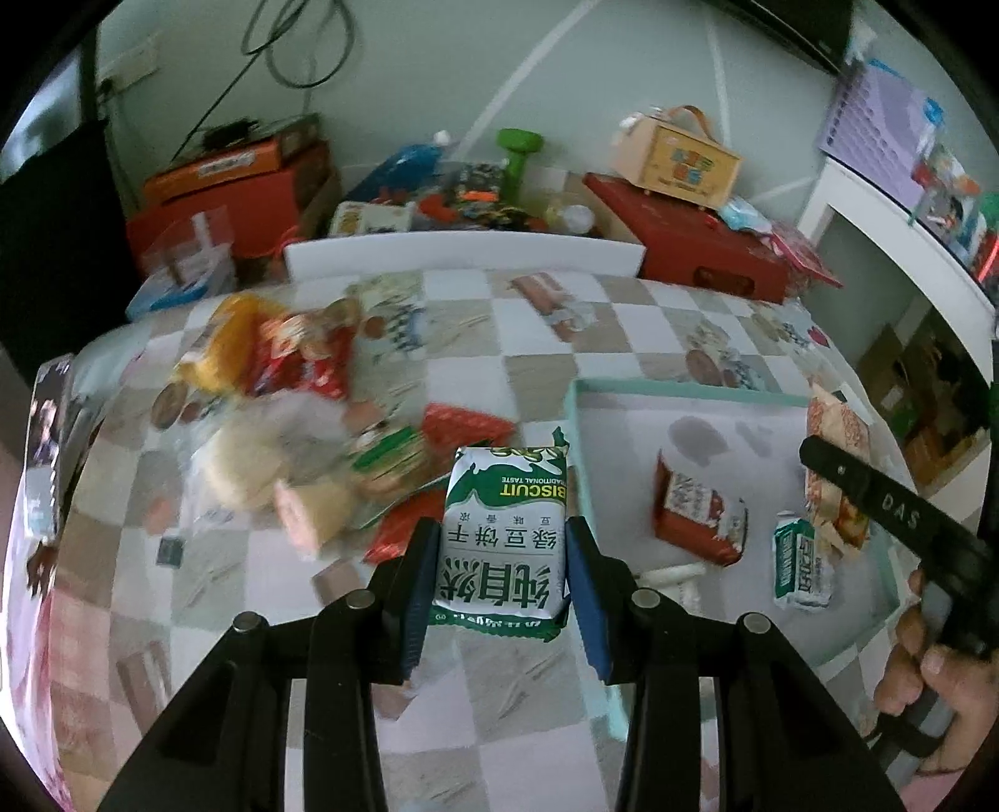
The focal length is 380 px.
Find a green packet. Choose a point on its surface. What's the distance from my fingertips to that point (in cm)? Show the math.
Where the fingertips would meet: at (496, 529), depth ≈ 13.1 cm
Green packet: at (501, 565), depth ≈ 10.9 cm
Forward = object depth - fingertip depth = 10.9 - 13.1 = -2.2 cm
Right of the fingertips ≈ 0.1 cm
Down from the fingertips ≈ 0.6 cm
Distance = √(forward² + right² + down²) = √((-2.2)² + 0.1² + 0.6²) = 2.3 cm
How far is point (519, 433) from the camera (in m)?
0.267
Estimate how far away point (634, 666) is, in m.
0.065
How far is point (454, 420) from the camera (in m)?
0.261
